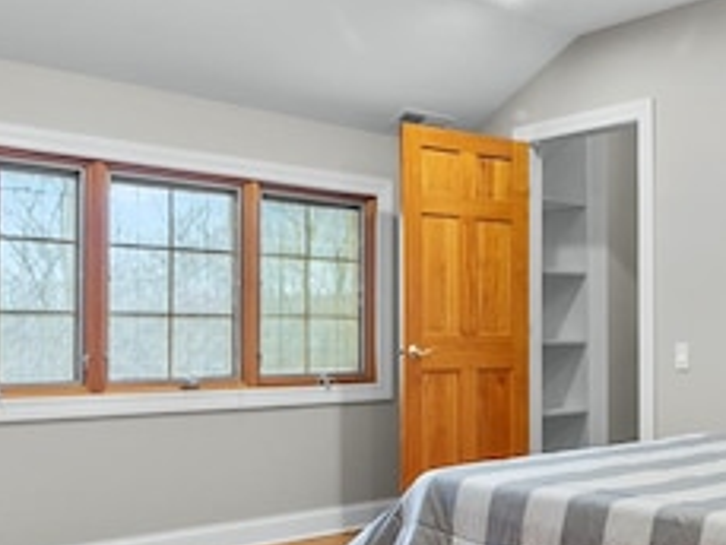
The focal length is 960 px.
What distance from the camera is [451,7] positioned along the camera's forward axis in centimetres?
466

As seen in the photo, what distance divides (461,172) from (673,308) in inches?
52.0

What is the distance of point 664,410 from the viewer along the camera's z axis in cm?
430

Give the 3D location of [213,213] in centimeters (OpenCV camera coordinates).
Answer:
(-69, -26, 501)

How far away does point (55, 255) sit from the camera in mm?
4569

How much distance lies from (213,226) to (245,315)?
457 millimetres

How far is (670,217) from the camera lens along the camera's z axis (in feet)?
14.3

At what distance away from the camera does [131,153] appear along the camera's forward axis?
4667 millimetres

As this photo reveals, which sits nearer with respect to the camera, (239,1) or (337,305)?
(239,1)

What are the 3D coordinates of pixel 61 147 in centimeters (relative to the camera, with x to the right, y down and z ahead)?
(-123, -50, 450)

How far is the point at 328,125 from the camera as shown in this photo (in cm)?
529

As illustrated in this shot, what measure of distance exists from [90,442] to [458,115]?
254cm

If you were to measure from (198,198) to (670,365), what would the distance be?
2416 millimetres

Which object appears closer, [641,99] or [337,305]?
[641,99]

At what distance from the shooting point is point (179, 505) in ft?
15.3

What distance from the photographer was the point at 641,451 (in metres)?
2.93

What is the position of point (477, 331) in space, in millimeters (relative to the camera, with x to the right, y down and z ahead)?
(603, 309, 4956)

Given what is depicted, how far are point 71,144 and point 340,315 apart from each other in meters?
1.61

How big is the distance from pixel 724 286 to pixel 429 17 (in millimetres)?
1864

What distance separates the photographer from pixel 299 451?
5041 millimetres
